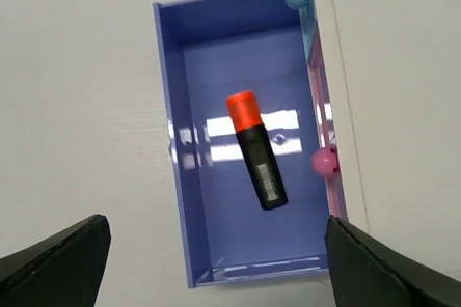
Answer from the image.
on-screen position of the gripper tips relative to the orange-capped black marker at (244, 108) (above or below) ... below
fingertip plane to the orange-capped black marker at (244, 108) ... 8 inches
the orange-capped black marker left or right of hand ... right
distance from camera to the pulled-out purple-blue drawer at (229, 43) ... 15 inches
